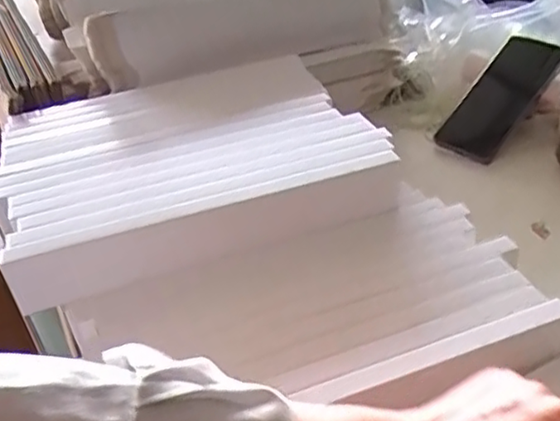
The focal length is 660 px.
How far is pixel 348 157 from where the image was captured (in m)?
0.53

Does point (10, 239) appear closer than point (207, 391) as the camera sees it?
No

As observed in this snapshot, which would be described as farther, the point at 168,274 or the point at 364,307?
the point at 168,274

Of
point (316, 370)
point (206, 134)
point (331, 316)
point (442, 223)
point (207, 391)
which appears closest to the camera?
point (207, 391)

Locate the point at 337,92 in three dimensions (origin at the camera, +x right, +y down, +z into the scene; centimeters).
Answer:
(6.7, -13.6, 76.7)

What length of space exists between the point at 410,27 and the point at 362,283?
451mm

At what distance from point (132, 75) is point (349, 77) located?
9.49 inches

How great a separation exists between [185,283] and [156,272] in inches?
1.10

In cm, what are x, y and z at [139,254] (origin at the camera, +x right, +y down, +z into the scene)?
(-10.7, 3.4, 50.9)

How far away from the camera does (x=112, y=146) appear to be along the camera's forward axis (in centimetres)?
60.7

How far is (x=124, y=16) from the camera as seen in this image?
68.5 cm

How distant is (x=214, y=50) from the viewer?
756 millimetres

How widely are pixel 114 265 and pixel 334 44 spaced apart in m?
0.42

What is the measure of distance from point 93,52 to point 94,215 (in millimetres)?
250

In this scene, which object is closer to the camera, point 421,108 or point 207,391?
point 207,391

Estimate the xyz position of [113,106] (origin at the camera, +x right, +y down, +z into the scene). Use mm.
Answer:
(-167, -104, 673)

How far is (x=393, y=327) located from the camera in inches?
17.93

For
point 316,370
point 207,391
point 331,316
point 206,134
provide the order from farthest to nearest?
1. point 206,134
2. point 331,316
3. point 316,370
4. point 207,391

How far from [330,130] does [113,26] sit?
0.26 meters

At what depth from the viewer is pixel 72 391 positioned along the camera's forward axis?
0.27 meters

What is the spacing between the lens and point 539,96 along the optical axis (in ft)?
2.28

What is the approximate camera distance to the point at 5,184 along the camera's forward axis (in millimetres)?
559

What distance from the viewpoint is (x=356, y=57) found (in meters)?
0.75
